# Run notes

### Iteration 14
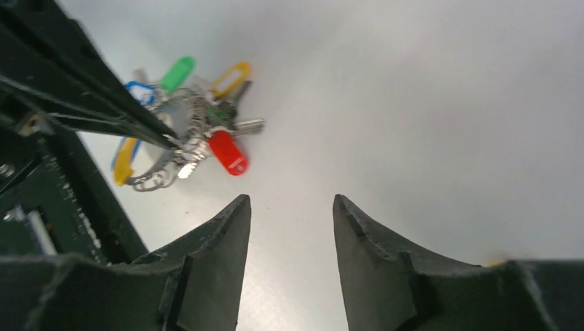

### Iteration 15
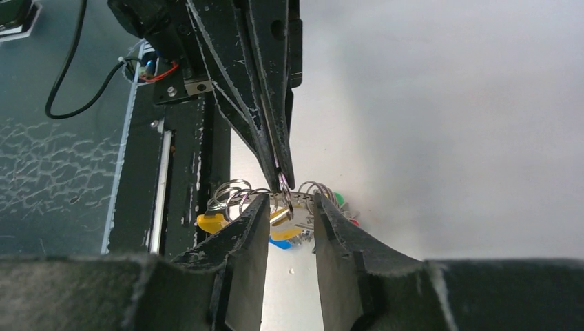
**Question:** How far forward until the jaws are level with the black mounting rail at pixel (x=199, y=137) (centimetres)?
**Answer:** 20.2 cm

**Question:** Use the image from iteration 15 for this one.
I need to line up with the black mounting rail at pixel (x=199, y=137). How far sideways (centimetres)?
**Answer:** 12.6 cm to the left

